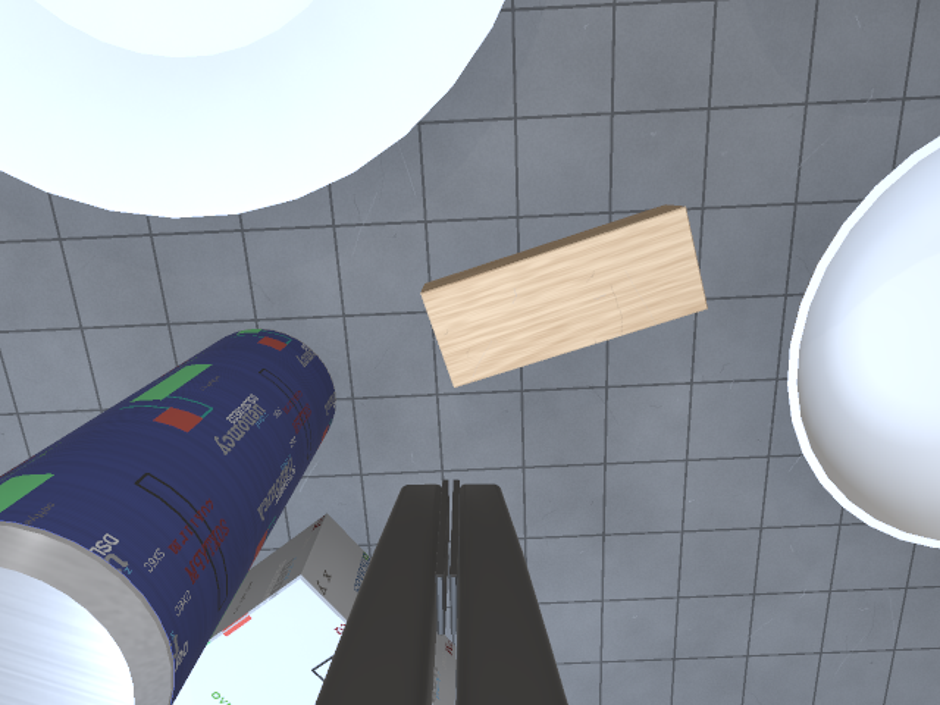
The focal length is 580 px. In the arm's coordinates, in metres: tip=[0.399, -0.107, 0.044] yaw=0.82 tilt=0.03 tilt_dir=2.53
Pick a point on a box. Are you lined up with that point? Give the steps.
Box: at (293, 627)
Going straight down, the gripper lands at: (459, 343)
Offset right in the image ≈ -0.060 m
Offset up in the image ≈ -0.097 m
Image right, in the arm's axes = (cos(yaw), sin(yaw)) = (cos(0.82), sin(0.82)) = (0.682, 0.731)
Image up, in the arm's axes = (-sin(yaw), cos(yaw)) = (-0.731, 0.682)
Move = offset right × image right + offset up × image up = -0.060 × (0.682, 0.731) + (-0.097) × (-0.731, 0.682) = (0.030, -0.110) m
Target = tip + move = (0.399, -0.107) + (0.030, -0.110) = (0.429, -0.217) m
Length of the move = √(0.030² + (-0.110)²) = 0.114 m
Lined up (within 0.02 m)? 0.114 ≥ 0.02, so no
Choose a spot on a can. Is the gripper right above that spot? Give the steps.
Can: at (152, 522)
Going straight down, the gripper lands at: (459, 343)
Offset right in the image ≈ -0.053 m
Offset up in the image ≈ -0.006 m
Image right, in the arm's axes = (cos(yaw), sin(yaw)) = (cos(0.82), sin(0.82)) = (0.682, 0.731)
Image up, in the arm's axes = (-sin(yaw), cos(yaw)) = (-0.731, 0.682)
Move = offset right × image right + offset up × image up = -0.053 × (0.682, 0.731) + (-0.006) × (-0.731, 0.682) = (-0.032, -0.043) m
Target = tip + move = (0.399, -0.107) + (-0.032, -0.043) = (0.367, -0.150) m
Length of the move = √((-0.032)² + (-0.043)²) = 0.054 m
Lined up (within 0.02 m)? 0.054 ≥ 0.02, so no
